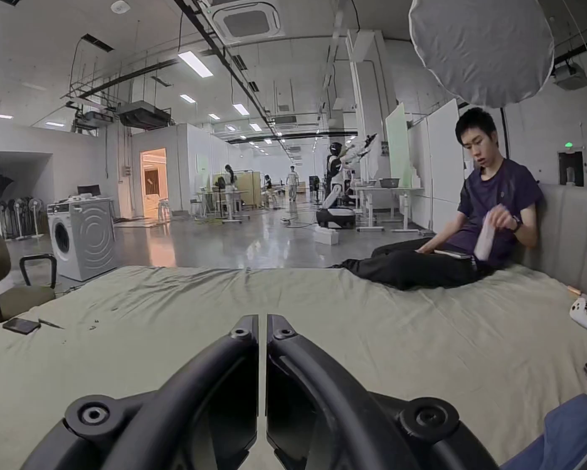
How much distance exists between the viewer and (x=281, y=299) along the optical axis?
0.794 m

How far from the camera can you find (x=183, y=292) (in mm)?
823

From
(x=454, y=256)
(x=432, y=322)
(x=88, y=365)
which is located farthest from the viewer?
(x=454, y=256)

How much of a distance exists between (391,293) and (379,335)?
0.263 meters

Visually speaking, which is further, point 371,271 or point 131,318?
point 371,271

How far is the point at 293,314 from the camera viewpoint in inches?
27.71

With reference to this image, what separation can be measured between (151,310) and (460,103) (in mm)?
3447

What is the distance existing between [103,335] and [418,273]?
101.2cm

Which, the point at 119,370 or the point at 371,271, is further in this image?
the point at 371,271

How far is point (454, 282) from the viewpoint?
2.486ft

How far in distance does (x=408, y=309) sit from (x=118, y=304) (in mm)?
969

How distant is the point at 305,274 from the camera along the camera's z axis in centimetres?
101.9

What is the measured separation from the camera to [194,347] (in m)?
0.519

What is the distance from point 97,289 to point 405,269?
1.212 meters

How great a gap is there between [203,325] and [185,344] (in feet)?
0.320

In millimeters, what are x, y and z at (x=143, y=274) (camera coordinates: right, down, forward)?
(-707, 205, 983)

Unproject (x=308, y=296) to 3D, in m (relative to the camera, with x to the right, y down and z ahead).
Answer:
(0.054, 0.214, 0.817)

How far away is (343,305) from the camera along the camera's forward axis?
0.742m

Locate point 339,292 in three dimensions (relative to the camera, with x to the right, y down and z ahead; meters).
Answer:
(0.165, 0.205, 0.833)

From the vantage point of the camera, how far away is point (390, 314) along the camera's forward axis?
0.663 m

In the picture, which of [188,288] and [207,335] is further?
[188,288]

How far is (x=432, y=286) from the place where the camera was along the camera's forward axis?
78.2 cm

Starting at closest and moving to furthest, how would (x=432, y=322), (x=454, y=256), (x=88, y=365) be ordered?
(x=88, y=365)
(x=432, y=322)
(x=454, y=256)
